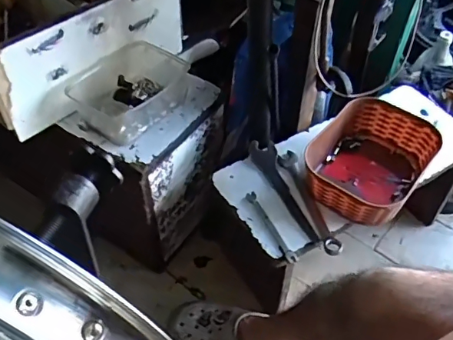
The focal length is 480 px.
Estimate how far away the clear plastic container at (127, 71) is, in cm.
78.2
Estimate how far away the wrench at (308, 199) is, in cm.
74.2
